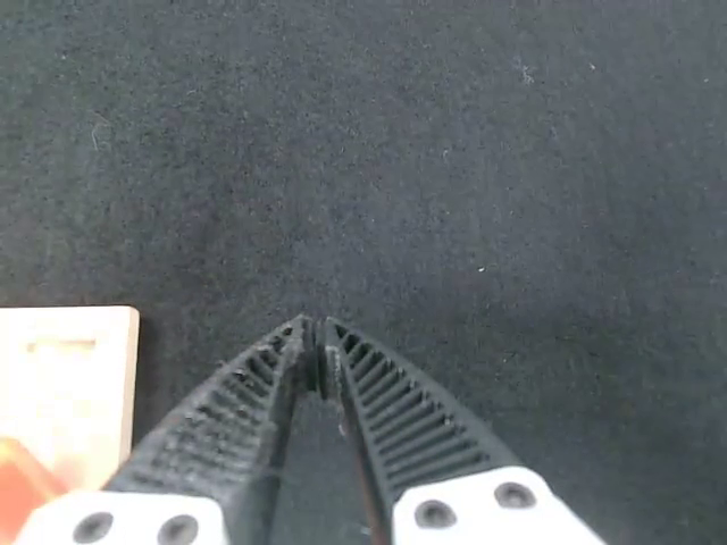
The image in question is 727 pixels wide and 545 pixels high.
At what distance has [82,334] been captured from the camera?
0.17 metres

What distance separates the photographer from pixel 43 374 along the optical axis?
0.16 metres

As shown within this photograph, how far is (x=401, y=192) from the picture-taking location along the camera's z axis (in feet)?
0.62

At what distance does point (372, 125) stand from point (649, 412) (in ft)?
0.45

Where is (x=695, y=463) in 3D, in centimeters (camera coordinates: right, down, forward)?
(10.9, 6.4, 16.5)

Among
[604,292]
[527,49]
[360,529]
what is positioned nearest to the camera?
[360,529]

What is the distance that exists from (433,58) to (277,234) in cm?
9.4

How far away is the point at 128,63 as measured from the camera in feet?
0.65

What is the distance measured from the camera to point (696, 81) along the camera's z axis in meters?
0.21

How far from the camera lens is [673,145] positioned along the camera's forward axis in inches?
7.76

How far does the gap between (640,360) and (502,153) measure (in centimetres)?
8.6

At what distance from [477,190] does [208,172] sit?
98mm

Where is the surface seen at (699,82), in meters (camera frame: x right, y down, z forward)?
(0.136, -0.073, 0.206)

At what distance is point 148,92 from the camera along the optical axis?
19.5cm

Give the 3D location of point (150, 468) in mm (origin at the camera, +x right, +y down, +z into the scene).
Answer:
(-33, 33, 83)

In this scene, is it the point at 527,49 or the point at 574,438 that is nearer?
the point at 574,438

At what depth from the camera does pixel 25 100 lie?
19.4cm

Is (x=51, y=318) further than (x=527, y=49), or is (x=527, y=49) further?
(x=527, y=49)

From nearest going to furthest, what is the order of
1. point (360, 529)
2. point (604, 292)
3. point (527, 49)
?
point (360, 529) < point (604, 292) < point (527, 49)

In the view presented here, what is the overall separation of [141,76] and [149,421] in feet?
0.42

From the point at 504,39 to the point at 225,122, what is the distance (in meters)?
0.12

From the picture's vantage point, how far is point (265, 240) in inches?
7.11

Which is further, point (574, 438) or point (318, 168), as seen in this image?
point (318, 168)
